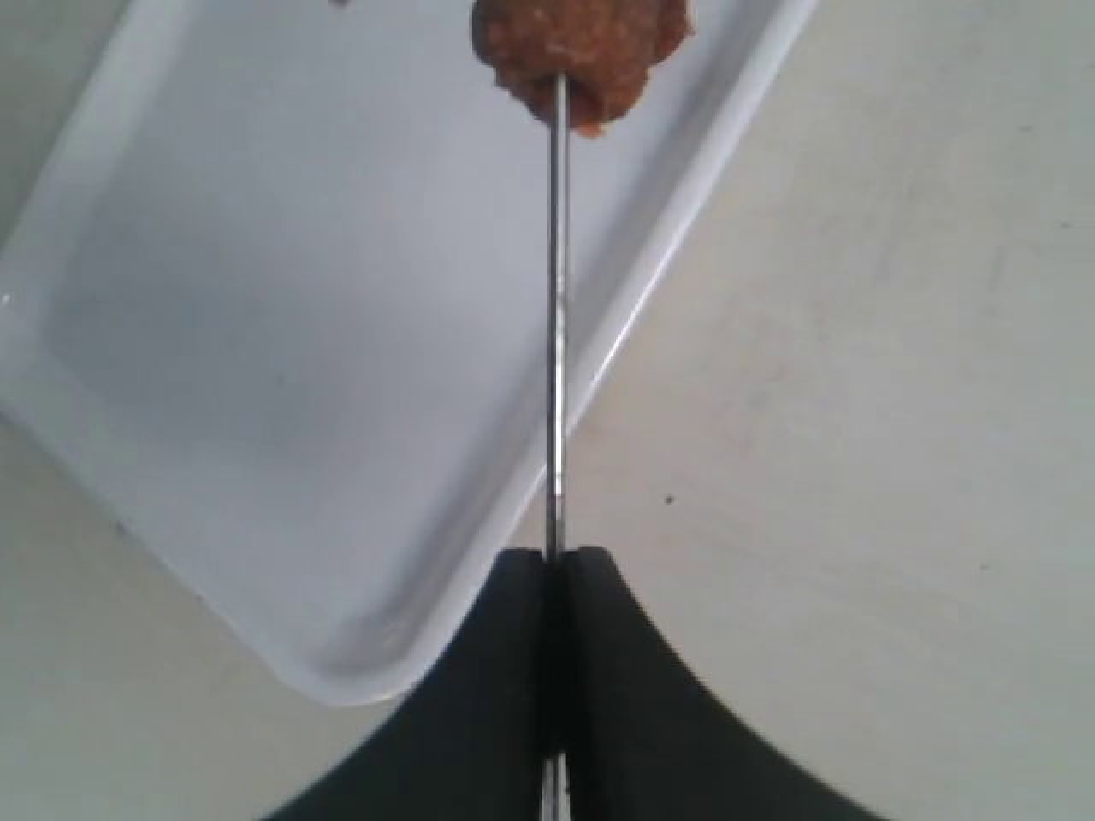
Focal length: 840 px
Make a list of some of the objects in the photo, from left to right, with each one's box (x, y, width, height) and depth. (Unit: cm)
- white plastic tray: [0, 0, 814, 705]; 23.0 cm
- brown meat piece: [472, 0, 218, 133]; 9.9 cm

